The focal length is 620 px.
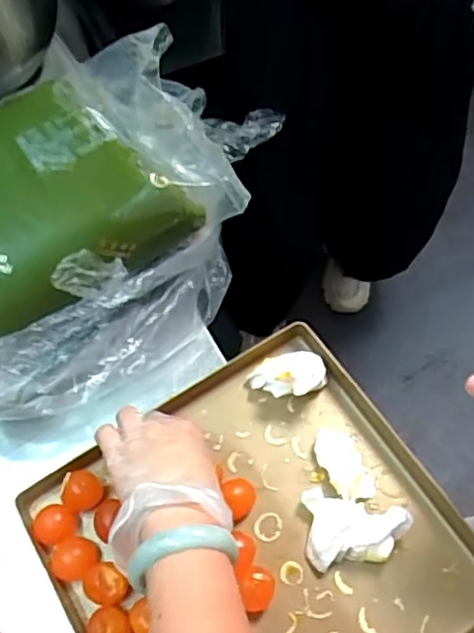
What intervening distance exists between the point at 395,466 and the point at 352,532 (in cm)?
7.5

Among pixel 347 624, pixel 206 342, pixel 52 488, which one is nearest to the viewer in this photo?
pixel 347 624

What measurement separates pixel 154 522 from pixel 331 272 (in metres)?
1.179

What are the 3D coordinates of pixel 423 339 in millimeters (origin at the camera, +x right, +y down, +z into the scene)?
(465, 60, 1526)

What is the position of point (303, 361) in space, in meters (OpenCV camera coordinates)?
(0.059, 0.039, 0.537)

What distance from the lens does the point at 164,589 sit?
1.091ft

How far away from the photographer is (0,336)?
1.582ft

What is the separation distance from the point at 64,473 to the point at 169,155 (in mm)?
305

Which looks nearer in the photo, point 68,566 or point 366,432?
point 68,566

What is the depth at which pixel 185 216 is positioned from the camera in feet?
1.697

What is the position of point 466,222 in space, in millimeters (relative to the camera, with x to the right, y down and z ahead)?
(647, -262, 1719)

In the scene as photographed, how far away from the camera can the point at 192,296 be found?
1.884ft

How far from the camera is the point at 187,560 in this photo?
1.133 ft

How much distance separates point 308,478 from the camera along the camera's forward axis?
0.518 metres

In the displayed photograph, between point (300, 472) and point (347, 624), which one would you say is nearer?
point (347, 624)

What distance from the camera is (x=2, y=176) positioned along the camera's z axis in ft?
1.687

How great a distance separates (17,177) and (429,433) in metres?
1.126

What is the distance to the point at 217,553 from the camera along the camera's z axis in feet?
1.158

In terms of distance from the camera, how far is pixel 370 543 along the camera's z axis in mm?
463

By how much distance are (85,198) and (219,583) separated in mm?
316

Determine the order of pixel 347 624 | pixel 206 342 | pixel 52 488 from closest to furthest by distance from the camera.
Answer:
pixel 347 624 < pixel 52 488 < pixel 206 342

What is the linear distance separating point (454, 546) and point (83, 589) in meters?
0.290
